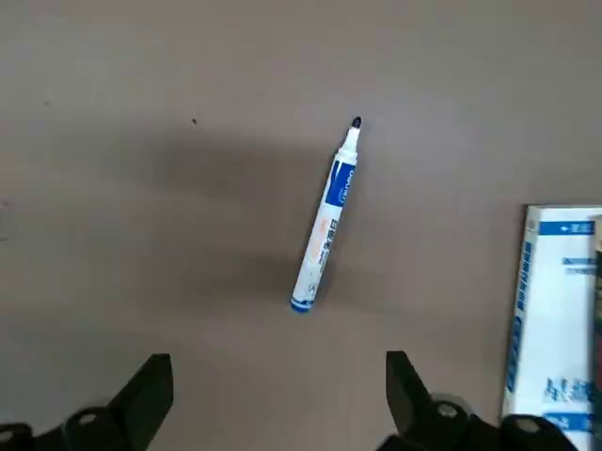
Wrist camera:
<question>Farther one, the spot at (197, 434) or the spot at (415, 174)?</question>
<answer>The spot at (197, 434).</answer>
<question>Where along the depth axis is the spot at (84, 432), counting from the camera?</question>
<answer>Approximately 0.091 m.</answer>
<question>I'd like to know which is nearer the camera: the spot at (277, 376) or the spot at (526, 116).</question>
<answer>The spot at (526, 116).</answer>
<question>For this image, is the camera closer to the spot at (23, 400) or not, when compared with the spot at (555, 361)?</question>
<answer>No.</answer>
